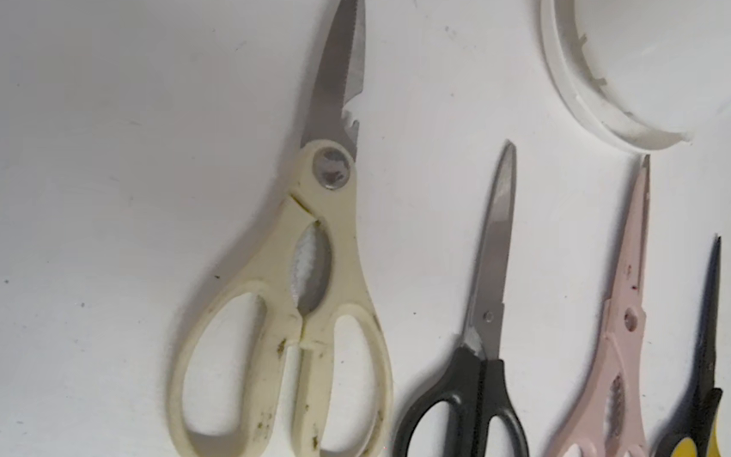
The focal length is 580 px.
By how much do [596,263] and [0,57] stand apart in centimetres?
26.6

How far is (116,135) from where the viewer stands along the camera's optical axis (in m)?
0.207

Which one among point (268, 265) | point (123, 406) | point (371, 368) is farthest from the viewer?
point (371, 368)

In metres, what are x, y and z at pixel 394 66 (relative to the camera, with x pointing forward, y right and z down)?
(0.264, 0.013, -0.064)

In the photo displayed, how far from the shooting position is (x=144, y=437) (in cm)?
19.1

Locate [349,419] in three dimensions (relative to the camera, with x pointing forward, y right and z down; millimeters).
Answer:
(223, -6, 72)

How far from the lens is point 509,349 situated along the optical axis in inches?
10.40

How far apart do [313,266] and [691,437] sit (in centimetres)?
23.6

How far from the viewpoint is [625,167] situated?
32.1 centimetres

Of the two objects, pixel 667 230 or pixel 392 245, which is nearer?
pixel 392 245

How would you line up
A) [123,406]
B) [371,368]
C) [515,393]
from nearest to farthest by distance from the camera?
[123,406] → [371,368] → [515,393]

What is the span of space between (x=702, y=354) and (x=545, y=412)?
4.77 inches

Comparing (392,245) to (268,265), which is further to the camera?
(392,245)

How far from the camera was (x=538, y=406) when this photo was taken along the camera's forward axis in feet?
0.870

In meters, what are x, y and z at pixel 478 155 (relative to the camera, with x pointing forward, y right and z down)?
(0.276, 0.053, -0.030)

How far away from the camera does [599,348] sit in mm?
285

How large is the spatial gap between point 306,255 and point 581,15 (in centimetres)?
17.3

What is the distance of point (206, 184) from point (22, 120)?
5.9 centimetres

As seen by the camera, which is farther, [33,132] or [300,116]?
[300,116]

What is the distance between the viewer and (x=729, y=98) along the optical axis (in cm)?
25.4

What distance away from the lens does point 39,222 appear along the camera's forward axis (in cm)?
19.1

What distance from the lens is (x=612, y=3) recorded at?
0.268m
